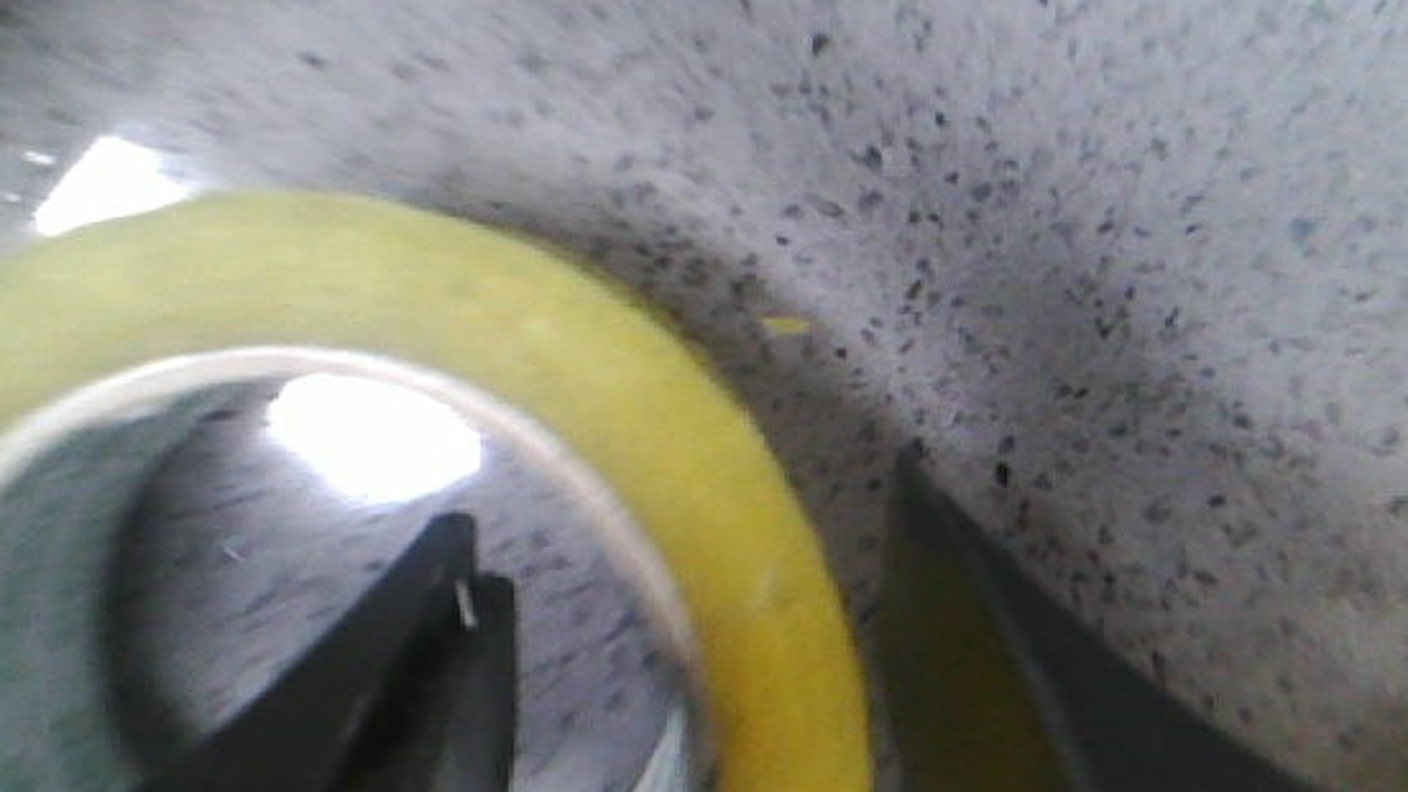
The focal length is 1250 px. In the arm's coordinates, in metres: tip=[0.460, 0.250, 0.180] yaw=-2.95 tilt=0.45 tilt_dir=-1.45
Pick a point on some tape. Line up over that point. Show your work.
Tape: at (456, 297)
Where the gripper would land: (697, 594)
Gap right in the picture: about -0.022 m
Gap up in the picture: about 0.029 m
Picture right, in the arm's axes = (cos(yaw), sin(yaw)) = (cos(-2.95), sin(-2.95)) = (-0.982, -0.190)
Picture up, in the arm's axes = (-sin(yaw), cos(yaw)) = (0.190, -0.982)
Move = gap right * picture right + gap up * picture up = -0.022 * (-0.982, -0.190) + 0.029 * (0.190, -0.982) = (0.027, -0.024) m
Goal = tip + move = (0.460, 0.250) + (0.027, -0.024) = (0.487, 0.226) m
Length of the move = sqrt(0.027^2 + (-0.024)^2) = 0.036 m
Already lined up (within 0.02 m)? 0.036 >= 0.02, so no
